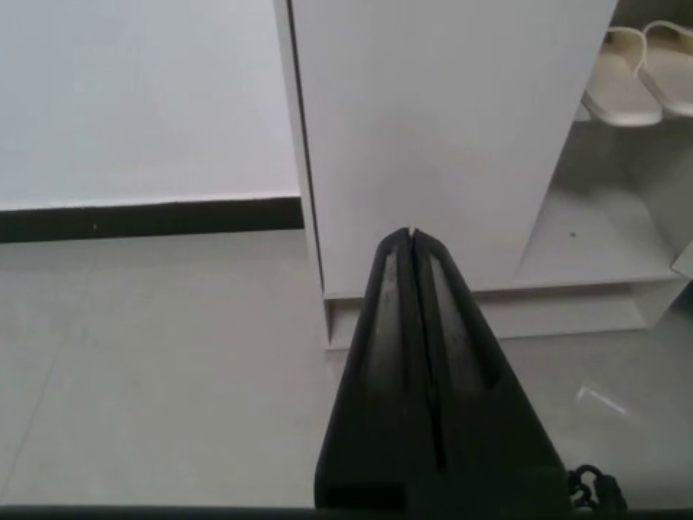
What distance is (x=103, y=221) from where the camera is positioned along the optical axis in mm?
663

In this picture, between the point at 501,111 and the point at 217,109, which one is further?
the point at 217,109

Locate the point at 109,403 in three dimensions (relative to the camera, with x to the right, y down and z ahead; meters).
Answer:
(-0.275, 0.166, 0.552)

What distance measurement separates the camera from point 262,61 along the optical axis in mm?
526

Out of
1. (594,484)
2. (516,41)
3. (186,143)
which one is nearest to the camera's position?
(516,41)

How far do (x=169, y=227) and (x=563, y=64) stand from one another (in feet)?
1.789

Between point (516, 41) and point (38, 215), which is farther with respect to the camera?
point (38, 215)

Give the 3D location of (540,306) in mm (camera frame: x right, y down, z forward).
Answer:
(250, 61, 597)

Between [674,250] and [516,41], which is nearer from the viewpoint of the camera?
[516,41]

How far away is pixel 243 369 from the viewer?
1.878 feet

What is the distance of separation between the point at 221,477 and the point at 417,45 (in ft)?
1.491

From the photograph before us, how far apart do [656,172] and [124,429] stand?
0.672 metres

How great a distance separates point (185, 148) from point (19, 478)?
1.340ft

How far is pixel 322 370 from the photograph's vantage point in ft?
1.866

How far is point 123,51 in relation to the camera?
0.516 m

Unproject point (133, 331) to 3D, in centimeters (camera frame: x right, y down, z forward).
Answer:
(-27.0, 9.0, 60.6)

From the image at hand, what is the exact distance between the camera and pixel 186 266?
0.661m

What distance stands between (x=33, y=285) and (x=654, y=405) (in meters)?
0.805

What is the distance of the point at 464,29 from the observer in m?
0.292

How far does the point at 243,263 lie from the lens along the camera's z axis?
65.9 centimetres

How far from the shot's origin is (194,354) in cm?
58.5

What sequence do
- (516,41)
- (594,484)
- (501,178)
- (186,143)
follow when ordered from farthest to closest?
(186,143), (594,484), (501,178), (516,41)

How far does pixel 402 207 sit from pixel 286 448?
298mm
